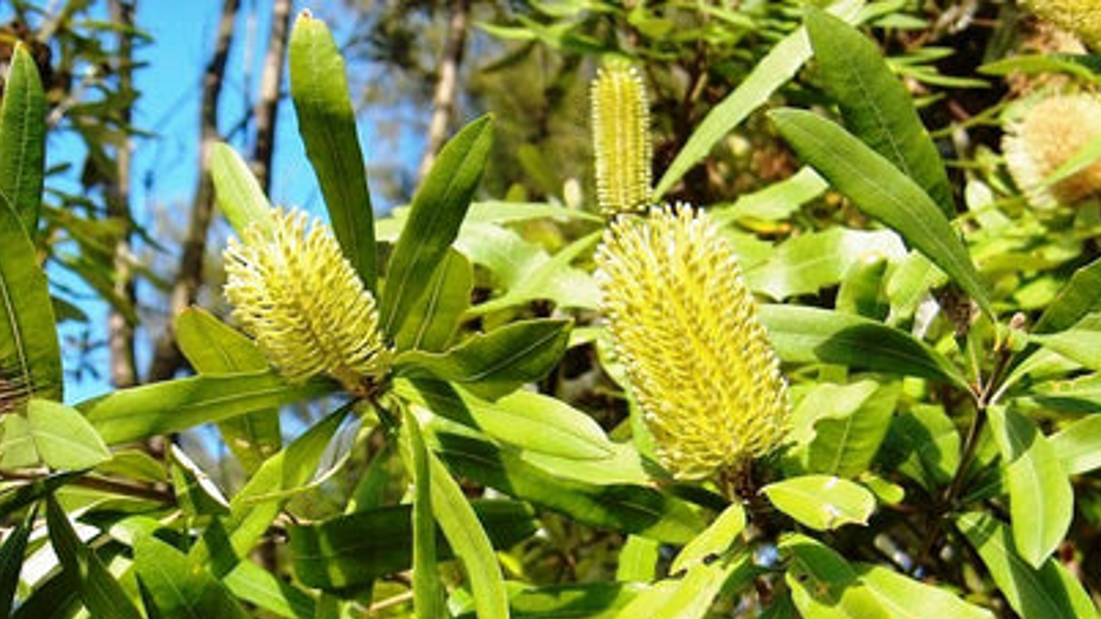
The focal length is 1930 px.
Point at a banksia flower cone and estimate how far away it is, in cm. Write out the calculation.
Location: (691, 343)
Edges: (642, 220), (738, 469)
Size in the image = √((738 - 642)² + (469 - 220)²) = 267 px
True size ≈ 8.5 cm
Distance from the camera = focal length · true size / size in the image = 1930 · 8.5 / 267 = 61.4 cm
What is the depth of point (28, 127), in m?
0.641
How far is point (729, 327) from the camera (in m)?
0.609
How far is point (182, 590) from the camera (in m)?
0.611
